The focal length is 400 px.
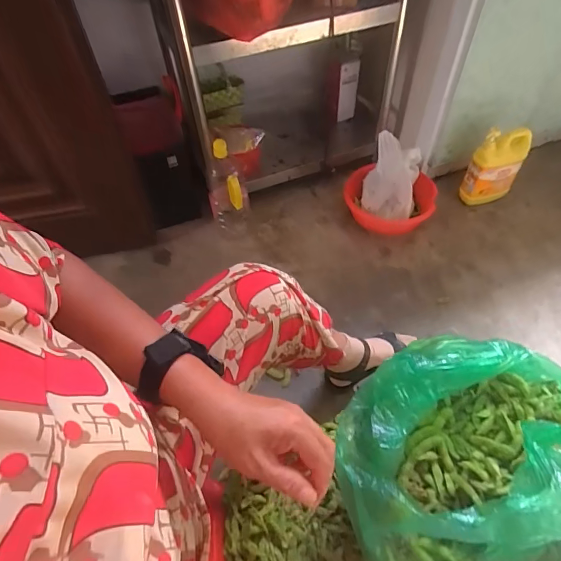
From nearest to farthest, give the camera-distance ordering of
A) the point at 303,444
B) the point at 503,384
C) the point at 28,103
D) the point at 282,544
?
the point at 303,444 → the point at 503,384 → the point at 282,544 → the point at 28,103

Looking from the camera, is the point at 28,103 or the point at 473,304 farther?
the point at 473,304

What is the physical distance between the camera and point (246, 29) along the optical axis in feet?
2.982

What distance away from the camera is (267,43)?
89.5 centimetres

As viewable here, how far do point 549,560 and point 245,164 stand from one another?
1.030 metres

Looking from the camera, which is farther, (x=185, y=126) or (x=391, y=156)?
(x=185, y=126)

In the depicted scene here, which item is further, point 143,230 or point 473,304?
point 143,230

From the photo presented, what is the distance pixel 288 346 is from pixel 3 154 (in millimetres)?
741

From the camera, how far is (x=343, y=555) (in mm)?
669

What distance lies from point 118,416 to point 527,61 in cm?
139.8

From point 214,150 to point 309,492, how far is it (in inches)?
32.67

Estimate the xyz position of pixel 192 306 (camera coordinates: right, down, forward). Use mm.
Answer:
(-111, 32, 506)

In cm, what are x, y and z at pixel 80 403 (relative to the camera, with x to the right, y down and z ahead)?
(-11.9, 7.3, 24.1)

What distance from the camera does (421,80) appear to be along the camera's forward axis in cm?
124.2

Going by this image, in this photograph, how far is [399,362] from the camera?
1.791 ft

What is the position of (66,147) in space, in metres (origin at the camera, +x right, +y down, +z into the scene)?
(-0.460, -0.286, 0.871)

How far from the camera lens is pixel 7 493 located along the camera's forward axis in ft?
0.605

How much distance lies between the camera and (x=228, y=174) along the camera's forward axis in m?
1.023

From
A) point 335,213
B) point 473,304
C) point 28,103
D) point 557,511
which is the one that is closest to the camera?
point 557,511

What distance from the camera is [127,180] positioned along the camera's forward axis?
3.423 ft

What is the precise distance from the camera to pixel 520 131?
1109 millimetres

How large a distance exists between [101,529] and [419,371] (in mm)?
373

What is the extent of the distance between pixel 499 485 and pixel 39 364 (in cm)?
49.8
